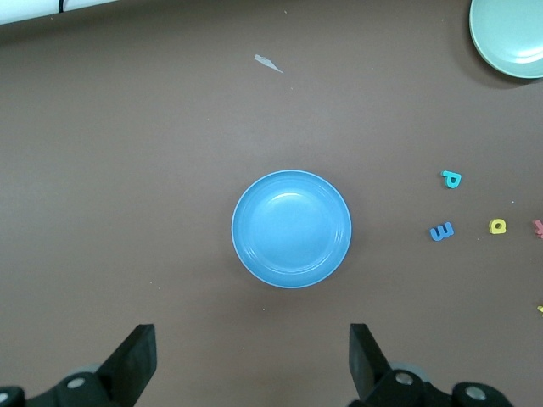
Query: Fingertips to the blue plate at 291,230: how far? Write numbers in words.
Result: sixteen inches
